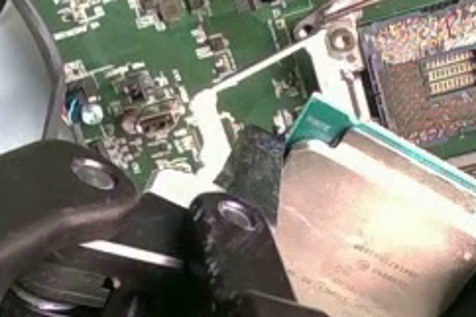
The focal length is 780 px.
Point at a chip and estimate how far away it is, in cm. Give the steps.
Pixel: (392, 251)
Opposite edges: (286, 155), (451, 298)
Size in pixels = √((451 − 286)² + (298 − 155)²) = 218 px
Actual size ≈ 4.2 cm
Distance = focal length × actual size / size in pixels = 780 × 4.2 / 218 = 15.0 cm
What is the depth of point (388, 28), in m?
0.27
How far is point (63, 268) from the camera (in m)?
0.10
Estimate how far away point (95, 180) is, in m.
0.11
